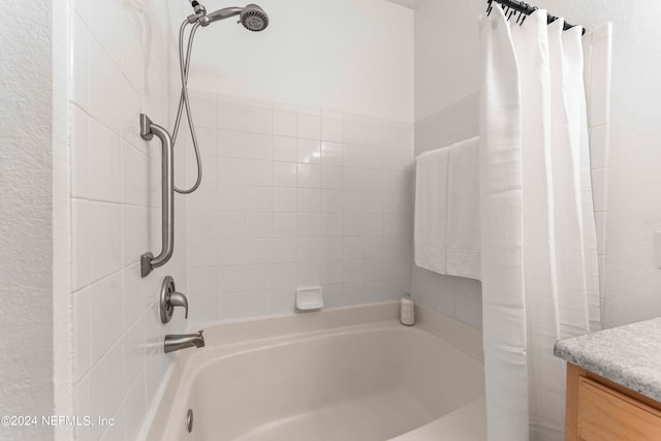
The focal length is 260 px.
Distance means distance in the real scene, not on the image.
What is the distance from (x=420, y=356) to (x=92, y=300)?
4.81 feet

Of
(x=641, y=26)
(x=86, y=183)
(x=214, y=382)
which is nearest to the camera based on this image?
(x=86, y=183)

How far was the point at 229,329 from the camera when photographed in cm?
129

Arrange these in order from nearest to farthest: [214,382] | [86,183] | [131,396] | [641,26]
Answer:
[86,183] < [131,396] < [641,26] < [214,382]

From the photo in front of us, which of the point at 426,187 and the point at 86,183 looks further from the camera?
the point at 426,187

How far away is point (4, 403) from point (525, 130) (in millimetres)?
1195

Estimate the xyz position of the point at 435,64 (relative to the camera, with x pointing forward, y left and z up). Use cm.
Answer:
(152, -62, 92)

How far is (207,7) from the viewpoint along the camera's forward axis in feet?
4.22

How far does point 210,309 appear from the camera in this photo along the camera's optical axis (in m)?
1.29

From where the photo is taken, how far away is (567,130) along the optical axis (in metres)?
0.74

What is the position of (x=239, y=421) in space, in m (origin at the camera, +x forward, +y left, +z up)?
(1.19, 0.42, -0.93)

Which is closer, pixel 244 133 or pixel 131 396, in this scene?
pixel 131 396

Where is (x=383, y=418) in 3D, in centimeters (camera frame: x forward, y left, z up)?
(131, -27, -101)

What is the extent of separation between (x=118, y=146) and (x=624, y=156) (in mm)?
1361

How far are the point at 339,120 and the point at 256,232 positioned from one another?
81 cm

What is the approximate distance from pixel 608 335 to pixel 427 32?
175cm

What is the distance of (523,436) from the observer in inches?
24.6

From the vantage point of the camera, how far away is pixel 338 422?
128 cm

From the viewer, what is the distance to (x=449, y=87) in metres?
1.42

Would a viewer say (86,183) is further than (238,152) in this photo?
No

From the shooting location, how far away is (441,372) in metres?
1.30

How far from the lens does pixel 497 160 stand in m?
0.66

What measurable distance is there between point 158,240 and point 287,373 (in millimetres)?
924
